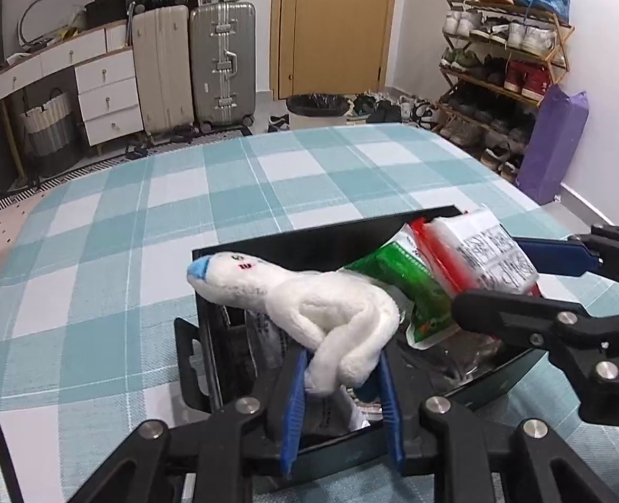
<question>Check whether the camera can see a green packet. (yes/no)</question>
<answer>Yes</answer>
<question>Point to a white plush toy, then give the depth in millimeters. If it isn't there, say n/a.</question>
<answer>[324, 309], 110 millimeters</answer>
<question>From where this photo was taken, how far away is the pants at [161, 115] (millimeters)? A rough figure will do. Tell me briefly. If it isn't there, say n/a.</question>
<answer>n/a</answer>
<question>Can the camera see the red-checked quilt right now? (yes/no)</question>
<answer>No</answer>
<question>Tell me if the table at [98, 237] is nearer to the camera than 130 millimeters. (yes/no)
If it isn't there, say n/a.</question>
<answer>No</answer>
